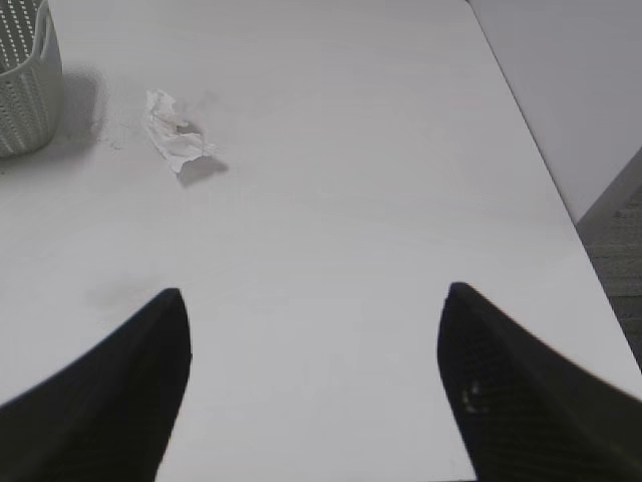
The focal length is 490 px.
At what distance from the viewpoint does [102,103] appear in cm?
48.0

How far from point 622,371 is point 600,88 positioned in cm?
21.8

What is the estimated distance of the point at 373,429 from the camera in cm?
31.6

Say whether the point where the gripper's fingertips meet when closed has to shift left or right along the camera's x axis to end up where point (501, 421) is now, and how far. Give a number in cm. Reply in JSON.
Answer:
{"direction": "right", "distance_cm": 3.3}

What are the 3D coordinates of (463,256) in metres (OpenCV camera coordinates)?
(0.114, 0.027, 0.401)

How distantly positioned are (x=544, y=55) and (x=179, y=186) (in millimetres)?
364

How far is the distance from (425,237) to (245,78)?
257 mm

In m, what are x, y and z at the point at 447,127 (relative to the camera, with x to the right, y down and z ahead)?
(0.125, -0.096, 0.494)

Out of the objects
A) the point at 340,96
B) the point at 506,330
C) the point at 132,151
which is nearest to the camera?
the point at 506,330

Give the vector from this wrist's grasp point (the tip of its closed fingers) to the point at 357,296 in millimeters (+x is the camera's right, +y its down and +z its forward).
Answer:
(27, 31, 252)

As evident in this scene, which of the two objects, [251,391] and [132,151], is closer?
[251,391]

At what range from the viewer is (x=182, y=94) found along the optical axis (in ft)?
1.626

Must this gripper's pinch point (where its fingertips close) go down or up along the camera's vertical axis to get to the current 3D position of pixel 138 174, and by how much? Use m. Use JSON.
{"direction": "up", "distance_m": 0.068}

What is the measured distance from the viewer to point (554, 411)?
2.77 inches

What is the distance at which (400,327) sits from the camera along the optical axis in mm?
360

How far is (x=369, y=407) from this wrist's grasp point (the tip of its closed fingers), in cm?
22.7

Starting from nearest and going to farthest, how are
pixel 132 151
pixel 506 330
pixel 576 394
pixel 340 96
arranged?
1. pixel 576 394
2. pixel 506 330
3. pixel 132 151
4. pixel 340 96

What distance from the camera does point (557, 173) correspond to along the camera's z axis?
45.6 cm

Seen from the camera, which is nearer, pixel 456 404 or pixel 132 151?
pixel 456 404

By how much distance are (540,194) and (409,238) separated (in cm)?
13.6

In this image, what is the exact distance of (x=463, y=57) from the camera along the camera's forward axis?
56.6 centimetres

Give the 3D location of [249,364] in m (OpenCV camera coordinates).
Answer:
(-0.050, 0.096, 0.336)

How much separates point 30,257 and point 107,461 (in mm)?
352

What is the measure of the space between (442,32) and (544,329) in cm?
38.2

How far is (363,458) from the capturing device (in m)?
0.306

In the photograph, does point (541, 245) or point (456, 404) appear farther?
point (541, 245)

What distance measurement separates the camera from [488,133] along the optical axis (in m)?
0.493
